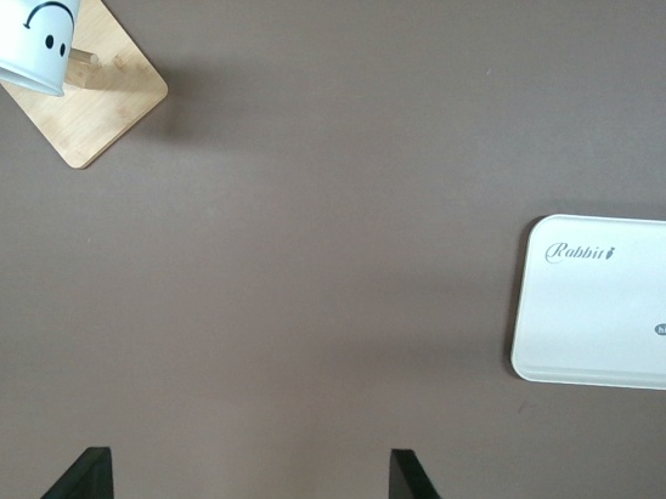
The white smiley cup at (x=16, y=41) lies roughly 32.5 cm from the fingertips.
